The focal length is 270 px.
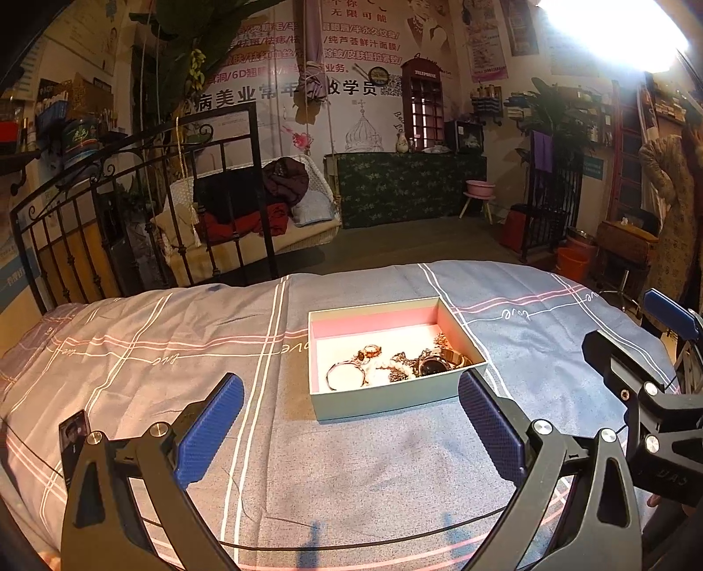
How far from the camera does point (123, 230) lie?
1188 millimetres

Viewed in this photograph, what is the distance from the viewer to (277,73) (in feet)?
6.384

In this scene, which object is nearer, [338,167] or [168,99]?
[168,99]

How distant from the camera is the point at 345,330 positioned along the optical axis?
16.06 inches

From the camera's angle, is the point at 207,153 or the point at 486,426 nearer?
the point at 486,426

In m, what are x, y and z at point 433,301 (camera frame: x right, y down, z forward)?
(0.127, 0.007, 0.404)

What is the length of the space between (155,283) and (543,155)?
9.229ft

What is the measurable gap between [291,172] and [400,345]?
1751 mm

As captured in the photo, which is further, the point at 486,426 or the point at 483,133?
the point at 483,133

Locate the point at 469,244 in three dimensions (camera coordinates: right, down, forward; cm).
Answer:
(101.0, -44.1, 213.7)

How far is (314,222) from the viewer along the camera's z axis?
61.85 inches

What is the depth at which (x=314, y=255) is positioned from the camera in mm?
2069

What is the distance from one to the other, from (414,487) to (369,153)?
8.695 feet

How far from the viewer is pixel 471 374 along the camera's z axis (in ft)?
0.337

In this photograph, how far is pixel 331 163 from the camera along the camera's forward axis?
2445 mm

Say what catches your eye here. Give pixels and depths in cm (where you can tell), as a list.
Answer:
- phone (74,439)
- green cabinet (408,185): 260.6 cm

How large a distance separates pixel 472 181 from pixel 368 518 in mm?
3227

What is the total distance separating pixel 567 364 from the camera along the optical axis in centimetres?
29.7
